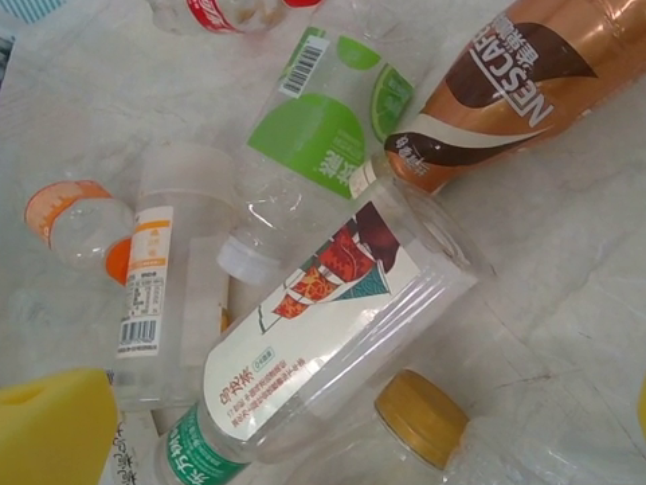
<question>which is tinier in reality, the white cap at 254,268 or the white-labelled bottle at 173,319?
(A) the white-labelled bottle
(B) the white cap</question>
<answer>B</answer>
<question>Horizontal position check: is the white label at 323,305 right or left of the white-labelled bottle in the image?
(A) right
(B) left</question>
<answer>A</answer>
<question>what move in the camera's directions, left/right, up/down and forward/back, gets the white cap at 254,268 to where the white-labelled bottle at 173,319 is?
(A) left by 1.8 inches; up by 1.1 inches; forward by 0.3 inches
(B) left by 1.8 inches; down by 1.1 inches; forward by 0.3 inches
(C) right by 1.8 inches; up by 1.1 inches; forward by 0.3 inches
(D) right by 1.8 inches; down by 1.1 inches; forward by 0.3 inches</question>
<answer>B</answer>
